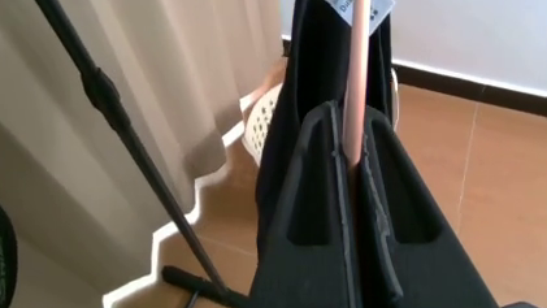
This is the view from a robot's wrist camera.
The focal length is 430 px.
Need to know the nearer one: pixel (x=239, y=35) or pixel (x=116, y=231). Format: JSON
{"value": "pixel (x=116, y=231)"}
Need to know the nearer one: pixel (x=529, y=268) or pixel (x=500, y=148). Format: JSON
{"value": "pixel (x=529, y=268)"}
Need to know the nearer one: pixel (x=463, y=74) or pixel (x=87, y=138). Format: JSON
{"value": "pixel (x=87, y=138)"}
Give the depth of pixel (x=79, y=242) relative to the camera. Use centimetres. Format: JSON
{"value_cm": 96.3}
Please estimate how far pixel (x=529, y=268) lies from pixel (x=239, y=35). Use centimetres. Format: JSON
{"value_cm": 108.3}
